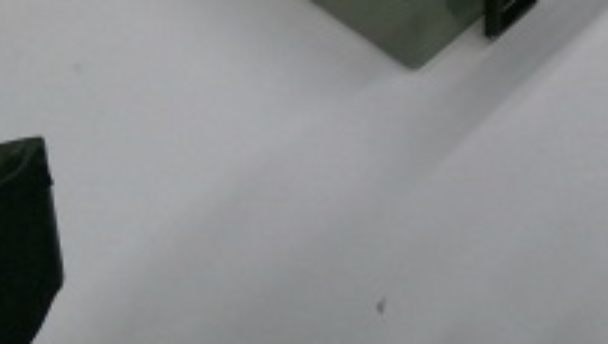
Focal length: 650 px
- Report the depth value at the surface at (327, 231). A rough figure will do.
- 17 cm
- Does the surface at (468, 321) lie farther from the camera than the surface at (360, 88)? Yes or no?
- no
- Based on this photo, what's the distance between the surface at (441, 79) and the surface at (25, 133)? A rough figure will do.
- 13 cm
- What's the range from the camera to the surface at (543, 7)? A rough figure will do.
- 20 cm
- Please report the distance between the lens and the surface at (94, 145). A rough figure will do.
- 20 cm
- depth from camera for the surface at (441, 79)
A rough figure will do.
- 19 cm
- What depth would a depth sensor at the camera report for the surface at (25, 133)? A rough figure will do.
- 20 cm
